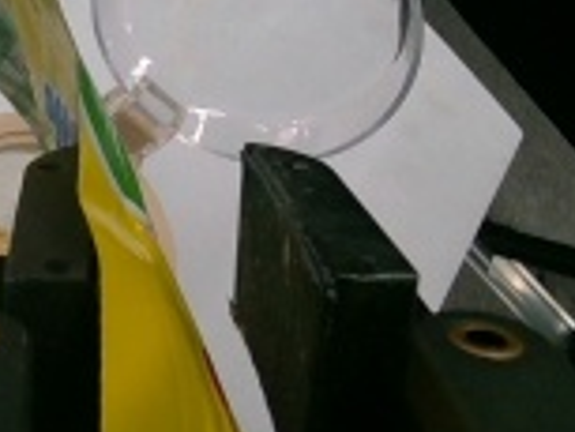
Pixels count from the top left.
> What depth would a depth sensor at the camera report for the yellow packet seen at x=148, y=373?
3.0 inches
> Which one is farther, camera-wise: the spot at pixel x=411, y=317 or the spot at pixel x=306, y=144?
the spot at pixel x=306, y=144
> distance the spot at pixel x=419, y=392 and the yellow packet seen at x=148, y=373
1.0 inches
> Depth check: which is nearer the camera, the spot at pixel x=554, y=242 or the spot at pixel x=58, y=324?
the spot at pixel x=58, y=324
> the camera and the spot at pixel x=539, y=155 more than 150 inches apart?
no
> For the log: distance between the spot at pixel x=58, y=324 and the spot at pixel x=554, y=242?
60.7 inches
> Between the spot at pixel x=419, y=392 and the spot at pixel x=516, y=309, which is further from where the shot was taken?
the spot at pixel x=516, y=309
